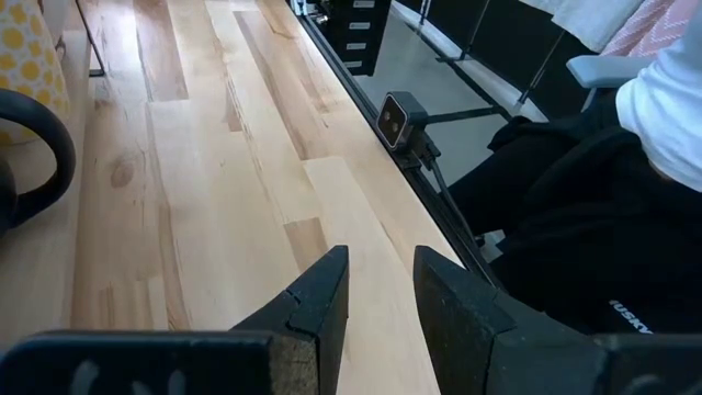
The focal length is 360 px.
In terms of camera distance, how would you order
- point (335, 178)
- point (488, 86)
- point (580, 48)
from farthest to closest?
point (488, 86) > point (580, 48) > point (335, 178)

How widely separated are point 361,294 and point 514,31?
2.368 metres

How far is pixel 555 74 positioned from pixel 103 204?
2.238 metres

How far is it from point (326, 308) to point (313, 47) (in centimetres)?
50.3

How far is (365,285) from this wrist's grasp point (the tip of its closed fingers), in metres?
0.168

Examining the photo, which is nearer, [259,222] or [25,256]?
[25,256]

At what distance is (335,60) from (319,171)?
0.222 meters

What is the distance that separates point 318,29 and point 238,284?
444 millimetres

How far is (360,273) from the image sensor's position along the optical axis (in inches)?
10.95

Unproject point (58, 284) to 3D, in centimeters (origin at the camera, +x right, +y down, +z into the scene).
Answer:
(-15.9, 4.5, 18.9)

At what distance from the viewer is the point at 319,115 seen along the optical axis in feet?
1.320

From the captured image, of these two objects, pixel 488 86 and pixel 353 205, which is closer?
pixel 353 205

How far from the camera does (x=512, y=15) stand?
212.5 centimetres

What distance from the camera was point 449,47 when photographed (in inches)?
100.66

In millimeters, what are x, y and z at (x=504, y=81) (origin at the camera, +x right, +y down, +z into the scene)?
(953, -756, 2241)

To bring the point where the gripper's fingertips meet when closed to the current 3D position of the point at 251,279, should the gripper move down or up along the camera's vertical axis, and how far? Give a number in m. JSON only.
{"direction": "down", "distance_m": 0.038}

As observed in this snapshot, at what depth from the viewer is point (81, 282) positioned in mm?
237

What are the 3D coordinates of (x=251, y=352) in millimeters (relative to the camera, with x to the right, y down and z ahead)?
(-10, 15, 35)

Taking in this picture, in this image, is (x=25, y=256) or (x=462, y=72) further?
(x=462, y=72)

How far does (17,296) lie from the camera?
18.2 cm

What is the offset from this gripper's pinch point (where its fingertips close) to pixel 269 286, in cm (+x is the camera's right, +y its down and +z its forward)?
(-7.1, 4.3, 14.8)

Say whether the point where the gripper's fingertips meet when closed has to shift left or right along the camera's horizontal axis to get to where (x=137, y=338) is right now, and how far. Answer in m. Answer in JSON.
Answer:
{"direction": "left", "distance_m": 0.032}

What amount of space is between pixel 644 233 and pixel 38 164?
0.676m

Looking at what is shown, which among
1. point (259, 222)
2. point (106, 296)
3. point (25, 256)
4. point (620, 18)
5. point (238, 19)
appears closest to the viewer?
point (25, 256)

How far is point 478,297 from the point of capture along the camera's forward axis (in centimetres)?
7.1

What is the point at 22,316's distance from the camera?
6.93 inches

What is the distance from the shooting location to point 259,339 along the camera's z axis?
0.035m
